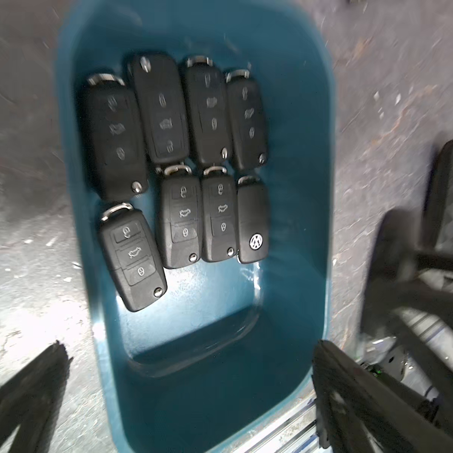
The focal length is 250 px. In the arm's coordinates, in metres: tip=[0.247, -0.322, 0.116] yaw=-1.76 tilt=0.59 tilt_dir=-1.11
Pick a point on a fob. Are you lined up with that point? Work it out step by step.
Fob: pixel (131, 253)
Spot straight below the gripper: (130, 284)
Gap right in the image ≈ 0.001 m
Gap up in the image ≈ 0.020 m
Image right, in the arm's axes = (cos(yaw), sin(yaw)) = (cos(-1.76), sin(-1.76)) = (-0.188, -0.982)
Image up, in the arm's axes = (-sin(yaw), cos(yaw)) = (0.982, -0.188)
Move = gap right · image right + gap up · image up = 0.001 · (-0.188, -0.982) + 0.020 · (0.982, -0.188) = (0.019, -0.005) m
New position = tip + move = (0.247, -0.322) + (0.019, -0.005) = (0.266, -0.327) m
Distance to move = √(0.019² + (-0.005)²) = 0.01965 m
Lined up (within 0.02 m)? 0.01965 < 0.02, so yes
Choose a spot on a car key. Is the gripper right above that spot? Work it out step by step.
Car key: pixel (217, 184)
Spot straight below the gripper: (130, 284)
Gap right in the image ≈ 0.066 m
Gap up in the image ≈ 0.061 m
Image right, in the arm's axes = (cos(yaw), sin(yaw)) = (cos(-1.76), sin(-1.76)) = (-0.188, -0.982)
Image up, in the arm's axes = (-sin(yaw), cos(yaw)) = (0.982, -0.188)
Move = gap right · image right + gap up · image up = 0.066 · (-0.188, -0.982) + 0.061 · (0.982, -0.188) = (0.047, -0.076) m
New position = tip + move = (0.247, -0.322) + (0.047, -0.076) = (0.294, -0.398) m
Distance to move = √(0.047² + (-0.076)²) = 0.089 m
Lined up (within 0.02 m)? 0.089 ≥ 0.02, so no
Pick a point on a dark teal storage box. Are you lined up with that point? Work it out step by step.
Dark teal storage box: pixel (204, 361)
Spot straight below the gripper: (130, 284)
Gap right in the image ≈ 0.061 m
Gap up in the image ≈ -0.076 m
Image right, in the arm's axes = (cos(yaw), sin(yaw)) = (cos(-1.76), sin(-1.76)) = (-0.188, -0.982)
Image up, in the arm's axes = (-sin(yaw), cos(yaw)) = (0.982, -0.188)
Move = gap right · image right + gap up · image up = 0.061 · (-0.188, -0.982) + (-0.076) · (0.982, -0.188) = (-0.086, -0.046) m
New position = tip + move = (0.247, -0.322) + (-0.086, -0.046) = (0.161, -0.368) m
Distance to move = √((-0.086)² + (-0.046)²) = 0.098 m
Lined up (within 0.02 m)? 0.098 ≥ 0.02, so no
